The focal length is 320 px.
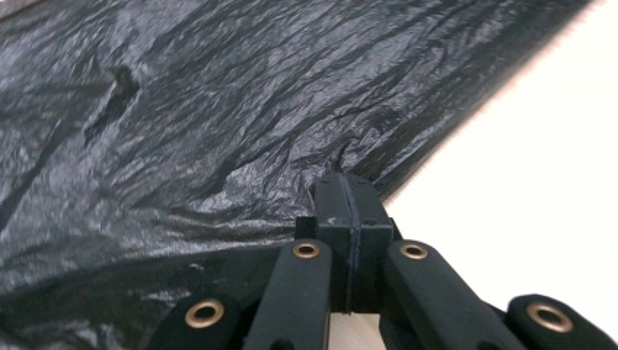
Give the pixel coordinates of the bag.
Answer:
[219,110]

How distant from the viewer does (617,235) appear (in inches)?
4.84
